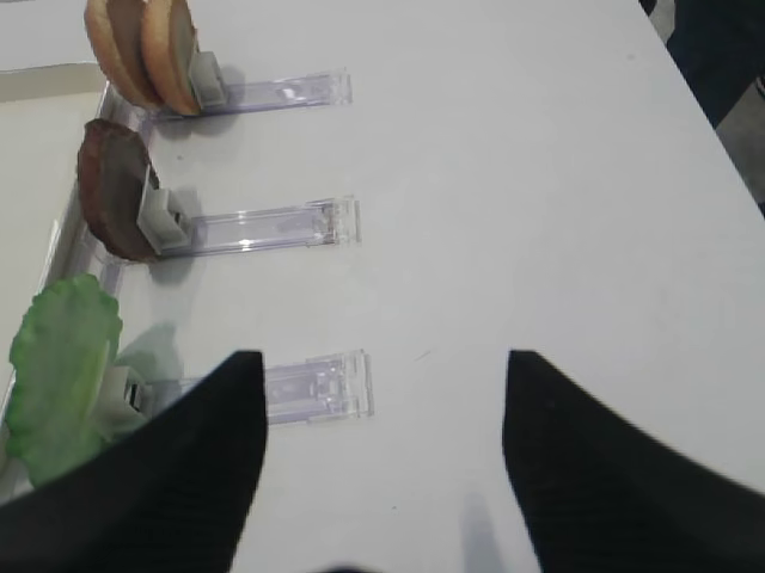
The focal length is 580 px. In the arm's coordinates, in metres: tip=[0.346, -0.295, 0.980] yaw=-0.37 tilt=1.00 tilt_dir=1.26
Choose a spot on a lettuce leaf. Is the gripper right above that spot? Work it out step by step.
Lettuce leaf: pixel (61, 371)
Going straight down, the gripper lands at: (420, 558)
Error right in the picture: about -0.165 m
Error up in the picture: about 0.071 m
Picture right, in the arm's axes = (cos(yaw), sin(yaw)) = (cos(-0.37), sin(-0.37)) = (0.932, -0.362)
Picture up, in the arm's axes = (-sin(yaw), cos(yaw)) = (0.362, 0.932)
Move = error right * picture right + error up * picture up = -0.165 * (0.932, -0.362) + 0.071 * (0.362, 0.932) = (-0.128, 0.126) m
Goal = tip + move = (0.346, -0.295) + (-0.128, 0.126) = (0.218, -0.169) m
Length of the move = sqrt((-0.128)^2 + 0.126^2) = 0.180 m
Lined up (within 0.02 m)? 0.180 >= 0.02, so no
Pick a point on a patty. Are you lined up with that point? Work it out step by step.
Patty: pixel (114, 191)
Going straight down, the gripper lands at: (420, 558)
Error right in the picture: about -0.172 m
Error up in the picture: about 0.189 m
Picture right, in the arm's axes = (cos(yaw), sin(yaw)) = (cos(-0.37), sin(-0.37)) = (0.932, -0.362)
Picture up, in the arm's axes = (-sin(yaw), cos(yaw)) = (0.362, 0.932)
Move = error right * picture right + error up * picture up = -0.172 * (0.932, -0.362) + 0.189 * (0.362, 0.932) = (-0.092, 0.238) m
Goal = tip + move = (0.346, -0.295) + (-0.092, 0.238) = (0.254, -0.057) m
Length of the move = sqrt((-0.092)^2 + 0.238^2) = 0.255 m
Lined up (within 0.02 m)? 0.255 >= 0.02, so no
